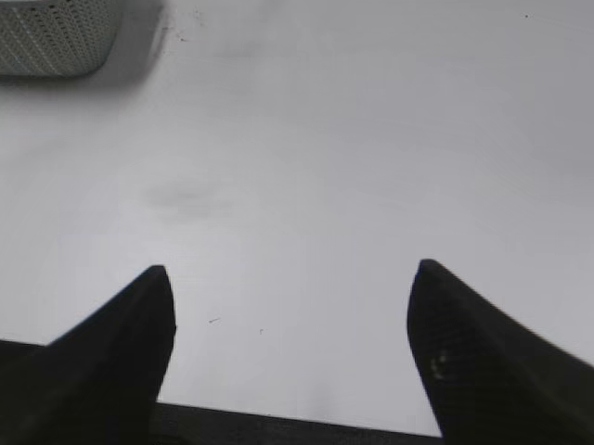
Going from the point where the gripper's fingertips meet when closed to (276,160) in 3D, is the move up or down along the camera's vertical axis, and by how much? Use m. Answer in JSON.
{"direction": "up", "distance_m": 0.062}

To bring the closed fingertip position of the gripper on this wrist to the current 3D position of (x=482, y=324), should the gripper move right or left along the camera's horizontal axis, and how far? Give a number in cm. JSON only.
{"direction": "right", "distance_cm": 3.6}

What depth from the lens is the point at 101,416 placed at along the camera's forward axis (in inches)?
3.01

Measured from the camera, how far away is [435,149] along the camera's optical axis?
1.255 feet

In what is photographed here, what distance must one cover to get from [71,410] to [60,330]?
0.26m

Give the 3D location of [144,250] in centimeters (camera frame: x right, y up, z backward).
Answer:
(-11.0, -3.2, -32.3)

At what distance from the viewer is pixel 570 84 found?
1.409ft

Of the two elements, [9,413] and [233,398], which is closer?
[9,413]

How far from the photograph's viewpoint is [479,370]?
8.5cm

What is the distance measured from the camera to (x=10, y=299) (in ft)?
0.99

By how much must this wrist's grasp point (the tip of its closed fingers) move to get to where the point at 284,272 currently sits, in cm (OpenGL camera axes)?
(-0.9, -2.1, -19.8)

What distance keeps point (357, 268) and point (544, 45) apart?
1.033ft

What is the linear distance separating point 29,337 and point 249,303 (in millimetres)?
139

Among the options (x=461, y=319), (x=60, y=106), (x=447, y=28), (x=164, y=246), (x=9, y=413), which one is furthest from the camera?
(x=447, y=28)

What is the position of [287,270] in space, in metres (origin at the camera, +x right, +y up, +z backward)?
(-0.008, -0.046, -0.320)

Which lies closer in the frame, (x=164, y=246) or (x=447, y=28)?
(x=164, y=246)

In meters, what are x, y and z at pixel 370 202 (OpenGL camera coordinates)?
(0.056, 0.002, -0.352)

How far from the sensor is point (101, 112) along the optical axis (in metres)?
0.39

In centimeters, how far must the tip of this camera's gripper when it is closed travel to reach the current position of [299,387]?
18.0

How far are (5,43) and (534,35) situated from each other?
465 mm

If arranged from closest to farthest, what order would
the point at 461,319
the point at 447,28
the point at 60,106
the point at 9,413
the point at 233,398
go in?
the point at 9,413
the point at 461,319
the point at 233,398
the point at 60,106
the point at 447,28

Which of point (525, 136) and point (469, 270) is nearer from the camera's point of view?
point (469, 270)

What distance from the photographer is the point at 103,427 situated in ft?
0.25

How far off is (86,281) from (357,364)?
18.8cm

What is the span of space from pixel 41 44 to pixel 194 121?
0.12 meters

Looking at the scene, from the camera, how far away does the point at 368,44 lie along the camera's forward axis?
446 mm

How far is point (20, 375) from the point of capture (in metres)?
0.07
